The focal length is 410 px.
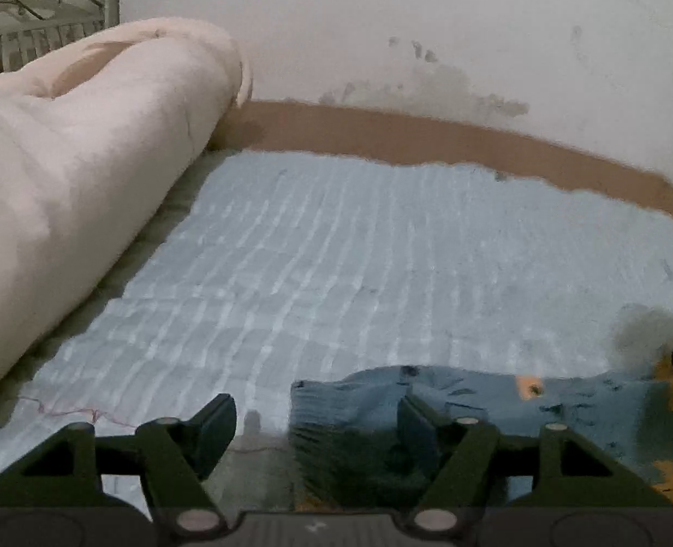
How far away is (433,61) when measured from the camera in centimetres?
117.9

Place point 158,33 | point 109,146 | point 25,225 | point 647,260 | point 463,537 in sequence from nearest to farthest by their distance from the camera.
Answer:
point 463,537
point 25,225
point 109,146
point 647,260
point 158,33

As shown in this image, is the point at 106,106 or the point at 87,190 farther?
the point at 106,106

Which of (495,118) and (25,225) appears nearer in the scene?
(25,225)

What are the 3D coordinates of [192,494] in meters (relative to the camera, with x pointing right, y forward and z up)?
(-0.027, 0.065, -0.041)

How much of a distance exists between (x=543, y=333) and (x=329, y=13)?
4.215 ft

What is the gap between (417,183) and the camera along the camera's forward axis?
1.603 feet

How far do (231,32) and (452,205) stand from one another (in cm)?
122.6

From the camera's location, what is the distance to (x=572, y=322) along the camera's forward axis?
0.273m

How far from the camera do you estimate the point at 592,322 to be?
27.5 cm

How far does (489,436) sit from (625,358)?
0.231m

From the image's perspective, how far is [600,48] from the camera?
997 mm

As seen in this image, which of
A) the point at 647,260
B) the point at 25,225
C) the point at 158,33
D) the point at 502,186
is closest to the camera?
the point at 25,225

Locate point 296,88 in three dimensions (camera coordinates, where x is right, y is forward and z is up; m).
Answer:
(-0.132, 1.314, 0.647)

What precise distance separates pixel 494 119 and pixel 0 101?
133.9 centimetres

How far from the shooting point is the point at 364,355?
0.778ft

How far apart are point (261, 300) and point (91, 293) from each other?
0.139 metres

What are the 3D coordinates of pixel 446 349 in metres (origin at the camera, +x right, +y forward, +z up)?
(0.068, 0.244, -0.046)

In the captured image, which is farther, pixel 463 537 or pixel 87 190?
pixel 87 190

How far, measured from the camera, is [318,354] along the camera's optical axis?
0.237 m

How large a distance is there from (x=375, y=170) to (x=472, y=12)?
974 mm

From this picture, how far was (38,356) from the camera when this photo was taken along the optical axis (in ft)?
0.698

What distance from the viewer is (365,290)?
29.5 cm
